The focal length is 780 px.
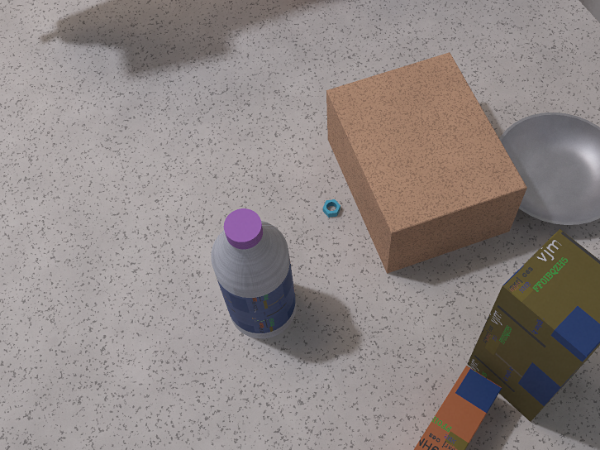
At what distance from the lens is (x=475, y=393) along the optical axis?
0.671 metres

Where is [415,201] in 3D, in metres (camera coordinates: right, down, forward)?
(0.106, -0.022, 0.711)

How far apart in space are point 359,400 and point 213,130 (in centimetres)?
34.2

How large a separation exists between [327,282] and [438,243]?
0.116 metres

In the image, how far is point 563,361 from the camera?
0.569m

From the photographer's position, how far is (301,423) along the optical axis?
0.711 meters

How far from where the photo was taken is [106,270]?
0.794 meters

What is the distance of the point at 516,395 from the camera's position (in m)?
0.686

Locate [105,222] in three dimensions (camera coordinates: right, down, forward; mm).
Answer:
(-205, -3, 820)

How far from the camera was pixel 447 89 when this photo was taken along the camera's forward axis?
0.768 metres

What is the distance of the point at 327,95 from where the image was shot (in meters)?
0.777

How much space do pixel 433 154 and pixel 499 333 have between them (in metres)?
0.192

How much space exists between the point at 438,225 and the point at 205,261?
23.9 centimetres

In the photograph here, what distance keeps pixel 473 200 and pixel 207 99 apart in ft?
1.119

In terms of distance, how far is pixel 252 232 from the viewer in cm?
61.1

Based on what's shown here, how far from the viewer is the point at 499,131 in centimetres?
84.8

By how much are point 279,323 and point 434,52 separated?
38.3 centimetres

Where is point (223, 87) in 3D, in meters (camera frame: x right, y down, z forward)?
(-0.088, -0.159, 0.896)
